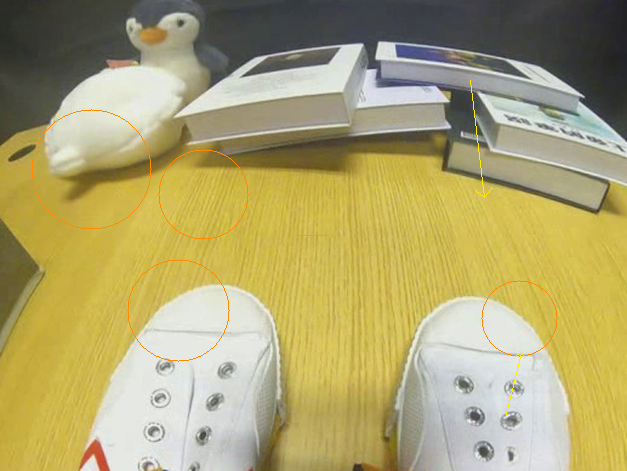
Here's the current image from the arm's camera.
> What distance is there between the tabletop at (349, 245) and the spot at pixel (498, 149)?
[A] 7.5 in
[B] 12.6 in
A
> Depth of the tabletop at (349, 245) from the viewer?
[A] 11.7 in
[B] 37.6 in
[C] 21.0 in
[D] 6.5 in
A
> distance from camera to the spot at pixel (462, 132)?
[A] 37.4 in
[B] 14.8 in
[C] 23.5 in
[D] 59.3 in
B
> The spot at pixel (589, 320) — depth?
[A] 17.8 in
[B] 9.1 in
B
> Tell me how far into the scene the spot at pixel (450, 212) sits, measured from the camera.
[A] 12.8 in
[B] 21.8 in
A
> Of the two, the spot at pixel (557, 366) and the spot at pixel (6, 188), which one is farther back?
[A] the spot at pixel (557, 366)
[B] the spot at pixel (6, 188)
B
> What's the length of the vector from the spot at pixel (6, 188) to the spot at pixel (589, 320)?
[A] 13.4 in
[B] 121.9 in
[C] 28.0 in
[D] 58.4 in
C
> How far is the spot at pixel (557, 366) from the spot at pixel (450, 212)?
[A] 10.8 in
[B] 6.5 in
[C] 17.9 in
B
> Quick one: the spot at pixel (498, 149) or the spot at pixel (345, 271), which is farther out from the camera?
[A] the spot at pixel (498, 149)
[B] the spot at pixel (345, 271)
A
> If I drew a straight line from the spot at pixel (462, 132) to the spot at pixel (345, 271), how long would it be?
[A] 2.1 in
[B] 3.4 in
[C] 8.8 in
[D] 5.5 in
C
